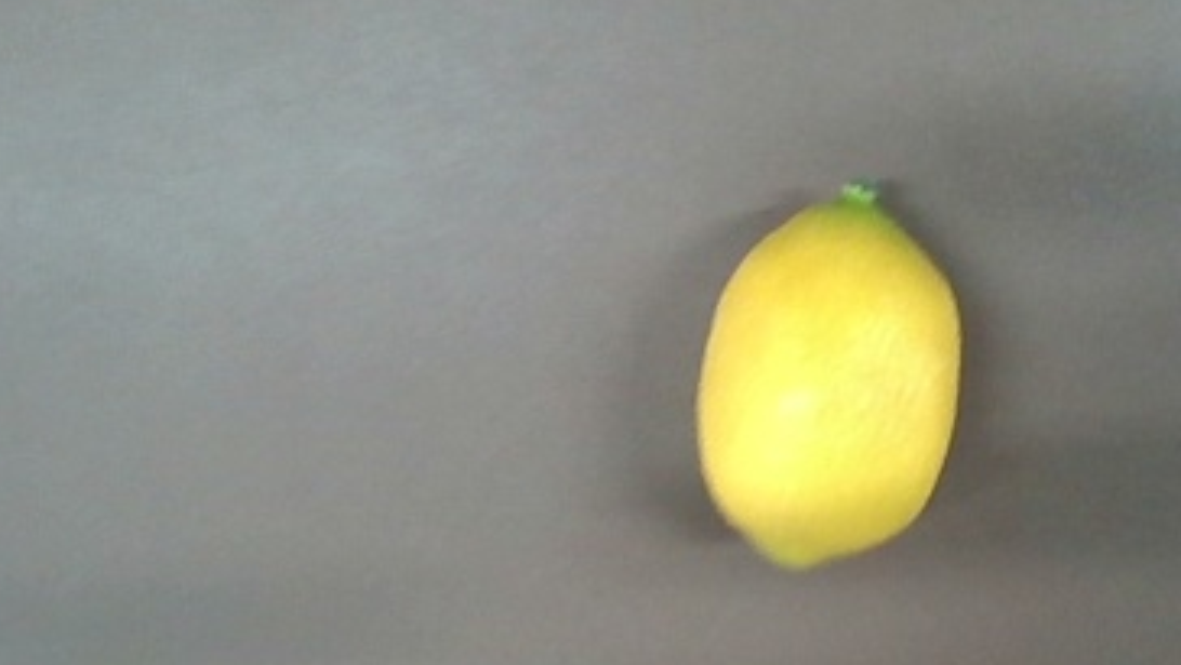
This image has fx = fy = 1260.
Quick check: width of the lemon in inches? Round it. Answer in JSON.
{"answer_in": 2}

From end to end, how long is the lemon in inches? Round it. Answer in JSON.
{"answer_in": 3}

